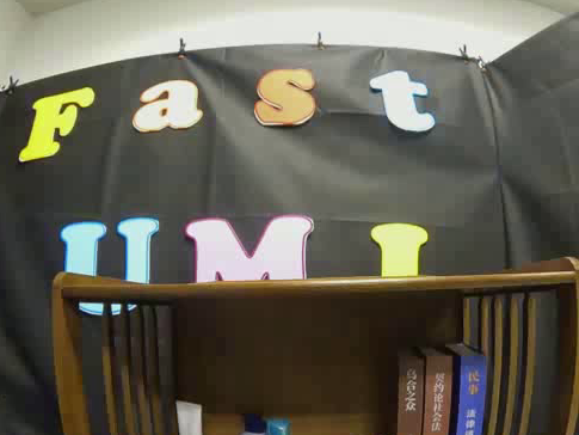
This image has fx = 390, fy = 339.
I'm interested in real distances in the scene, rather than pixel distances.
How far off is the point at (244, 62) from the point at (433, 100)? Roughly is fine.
0.7 m

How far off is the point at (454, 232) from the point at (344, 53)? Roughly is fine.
0.9 m

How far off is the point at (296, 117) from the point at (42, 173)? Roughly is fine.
0.9 m

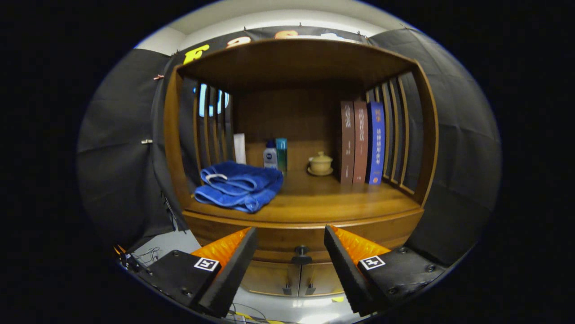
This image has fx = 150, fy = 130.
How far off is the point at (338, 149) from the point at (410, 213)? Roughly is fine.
0.3 m

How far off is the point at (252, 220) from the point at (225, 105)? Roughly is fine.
0.4 m

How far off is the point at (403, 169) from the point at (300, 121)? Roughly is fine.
0.4 m

